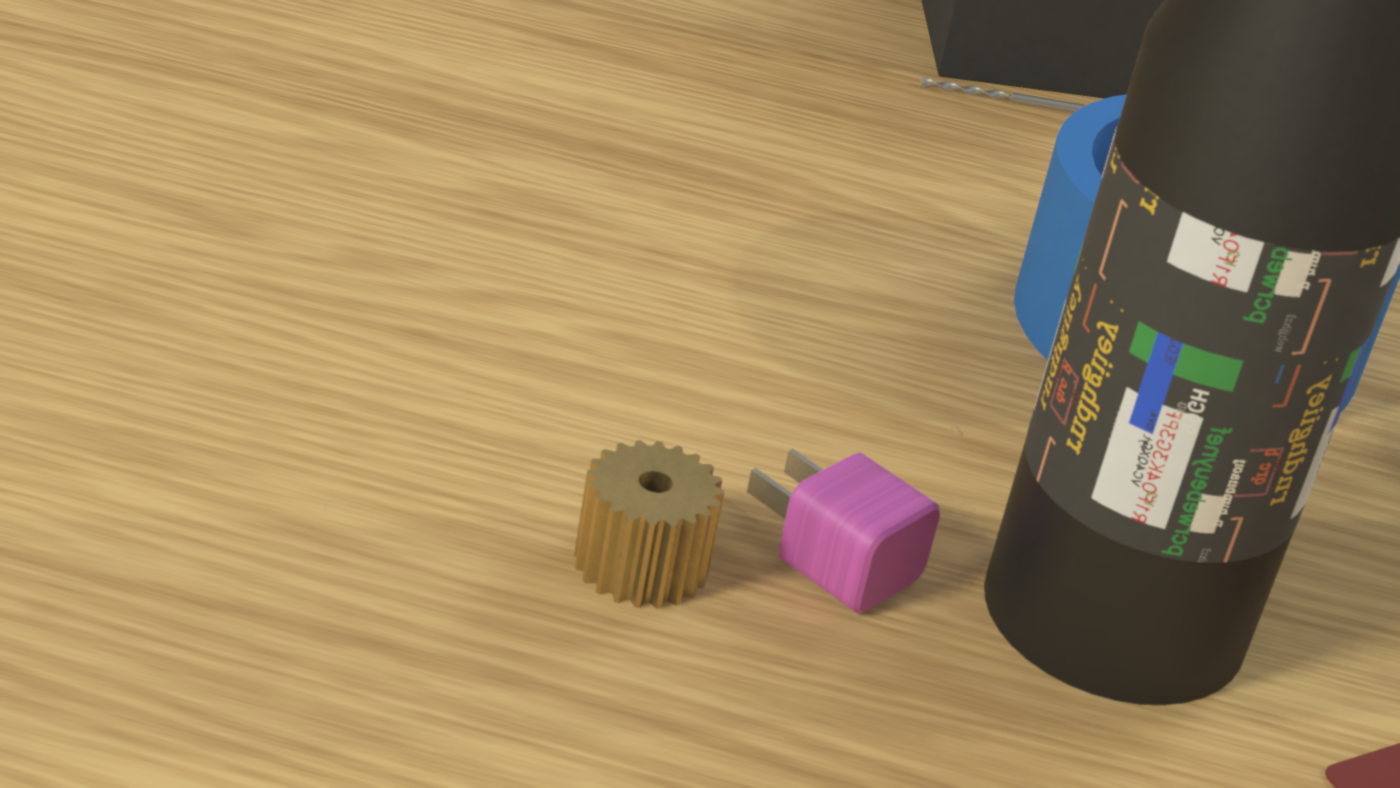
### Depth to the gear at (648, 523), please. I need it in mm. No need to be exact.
468

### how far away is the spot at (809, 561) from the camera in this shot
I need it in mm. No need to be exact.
491

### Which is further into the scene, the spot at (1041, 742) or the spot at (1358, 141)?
spot at (1041, 742)

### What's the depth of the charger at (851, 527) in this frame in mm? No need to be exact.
480

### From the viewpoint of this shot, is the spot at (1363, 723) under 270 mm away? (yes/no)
No

